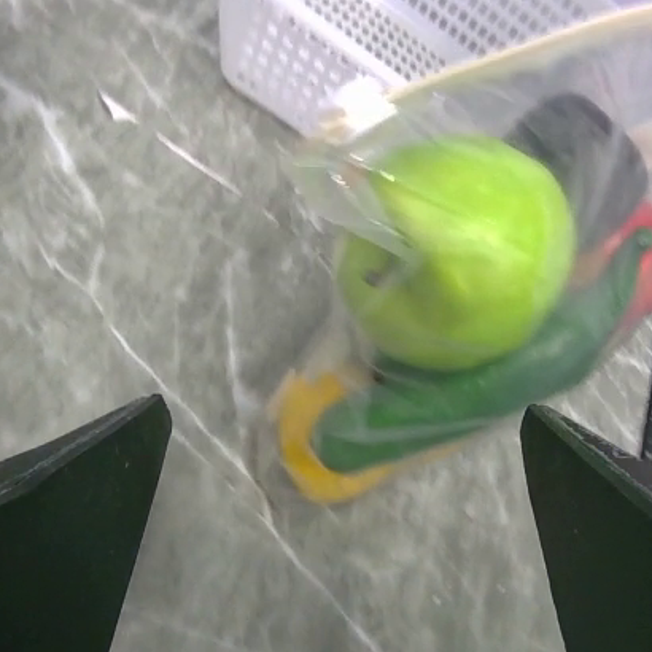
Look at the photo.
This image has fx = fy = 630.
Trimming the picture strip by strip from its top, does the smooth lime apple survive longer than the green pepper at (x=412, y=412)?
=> no
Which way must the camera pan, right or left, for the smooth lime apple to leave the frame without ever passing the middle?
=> left
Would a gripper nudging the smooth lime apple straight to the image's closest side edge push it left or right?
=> right
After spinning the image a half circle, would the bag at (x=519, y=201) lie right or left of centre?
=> left
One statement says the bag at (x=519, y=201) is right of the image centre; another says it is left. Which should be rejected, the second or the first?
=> the second
